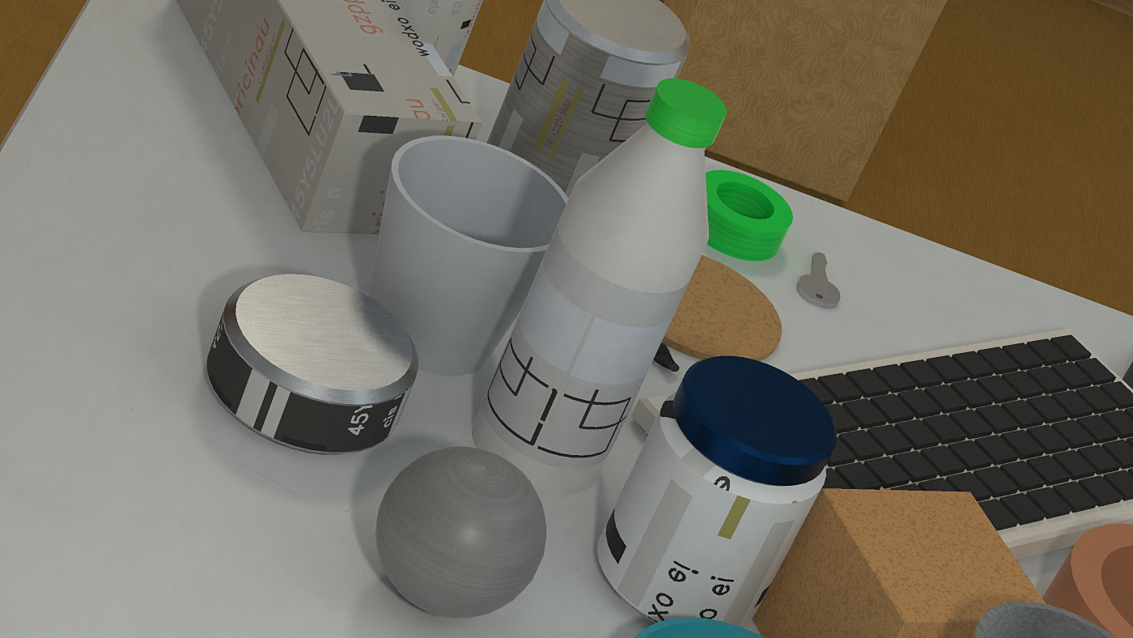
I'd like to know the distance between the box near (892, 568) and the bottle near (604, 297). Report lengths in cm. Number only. 15.9
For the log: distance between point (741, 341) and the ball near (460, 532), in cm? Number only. 31.0
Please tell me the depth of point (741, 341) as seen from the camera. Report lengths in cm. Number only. 126.1
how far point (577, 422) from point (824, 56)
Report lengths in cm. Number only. 208.4
